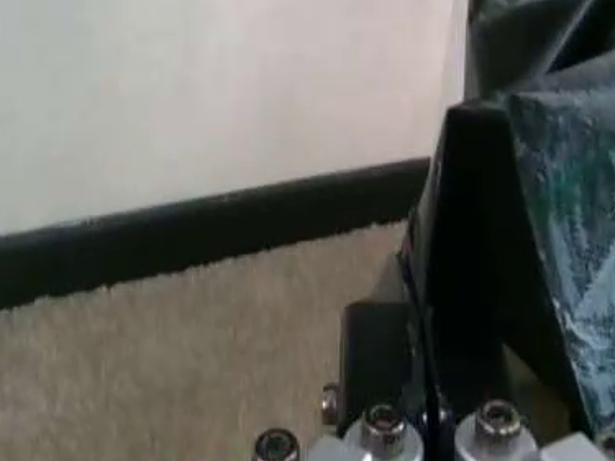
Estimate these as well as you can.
range to pixel (x=207, y=161)	46 cm
camera-to-pixel (x=61, y=191) distance	42 cm
estimated depth of pixel (x=100, y=335)	44 cm
